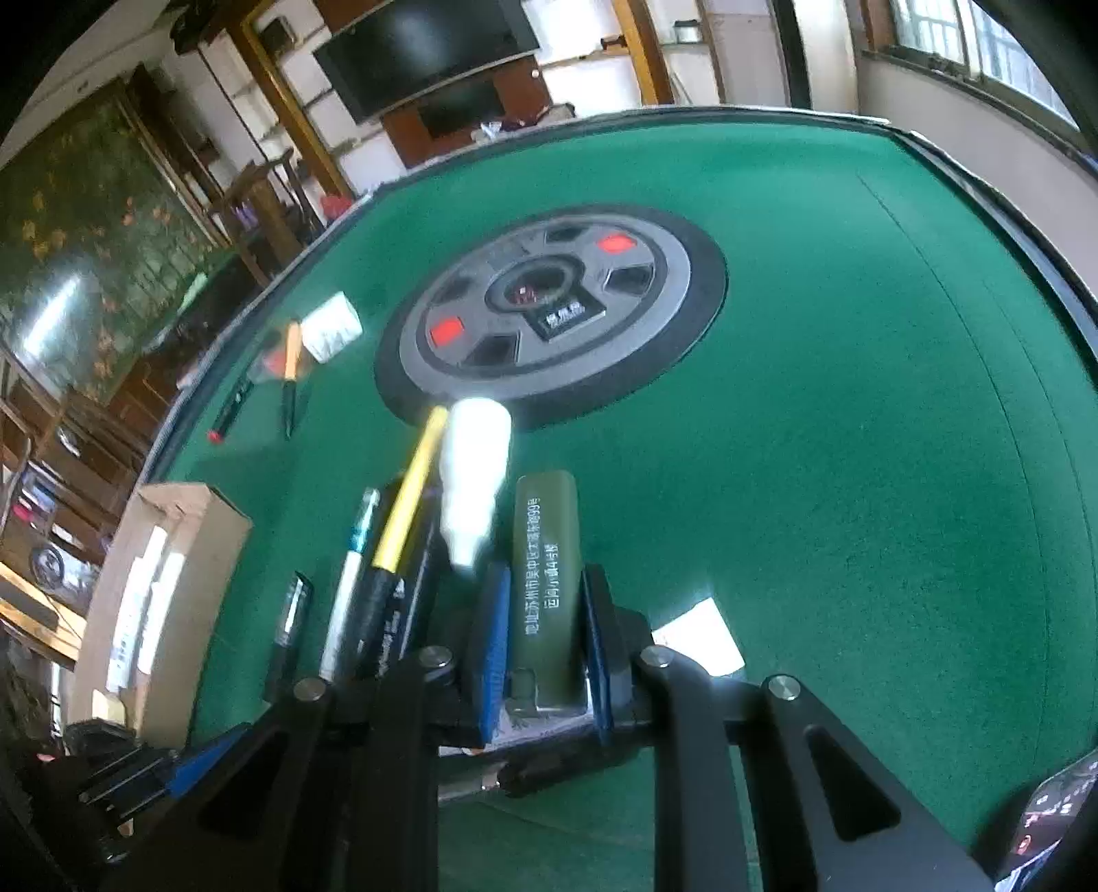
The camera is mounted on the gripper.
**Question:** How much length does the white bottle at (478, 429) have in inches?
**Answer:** It's 2.7 inches long.

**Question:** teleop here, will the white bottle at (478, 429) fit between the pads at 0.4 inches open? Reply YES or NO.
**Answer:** NO.

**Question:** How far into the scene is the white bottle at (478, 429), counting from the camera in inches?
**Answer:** 6.3 inches or so.

